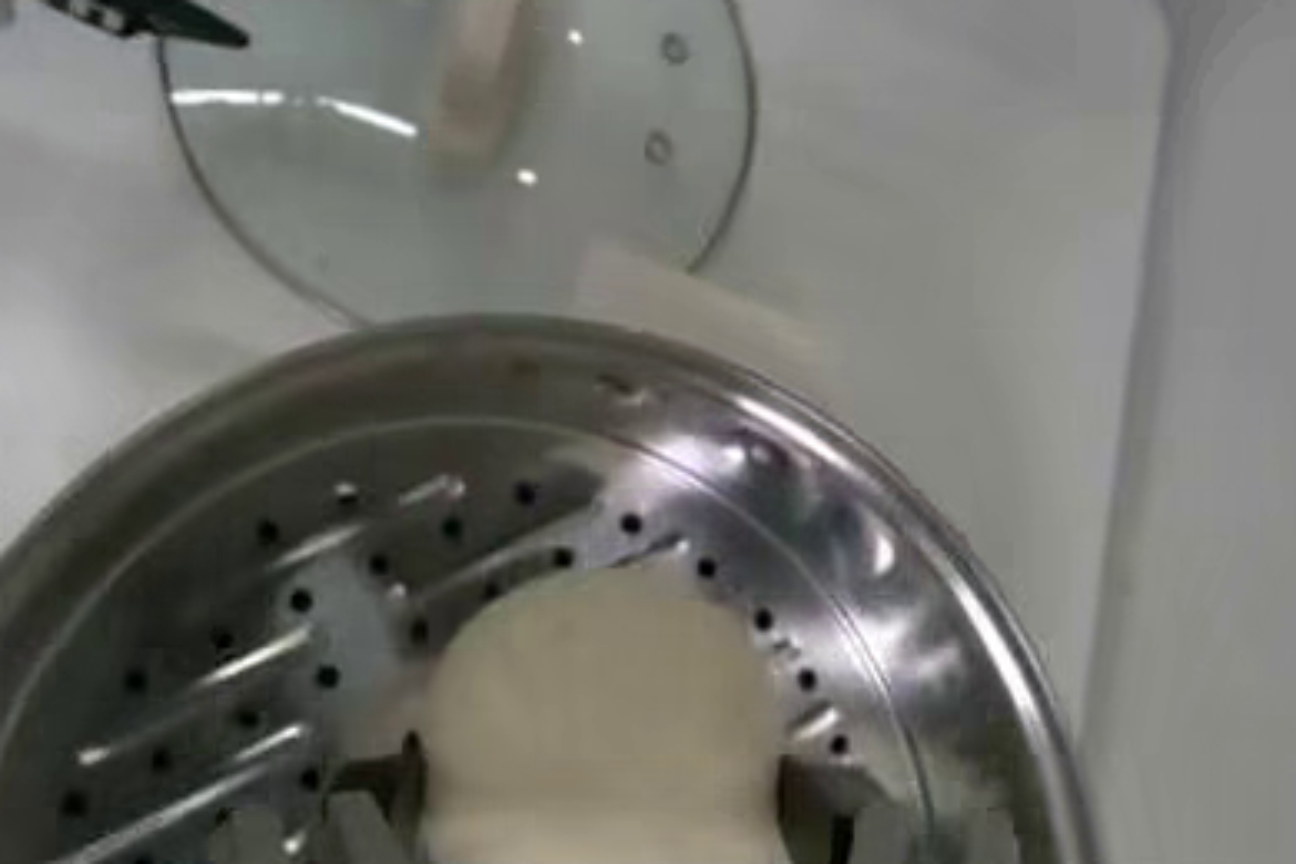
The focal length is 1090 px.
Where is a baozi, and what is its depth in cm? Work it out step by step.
Position in the image: (583, 726)
Opposite edges: (424, 737), (782, 715)
Apparent span = sqrt((782 - 424)^2 + (737 - 715)^2) = 359 px
Physical span ≈ 7.6 cm
Distance from the camera = focal length * physical span / apparent span = 1090 * 7.6 / 359 = 23.1 cm
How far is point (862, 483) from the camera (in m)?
0.282
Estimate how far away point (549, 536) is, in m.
0.337
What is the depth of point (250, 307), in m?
0.479
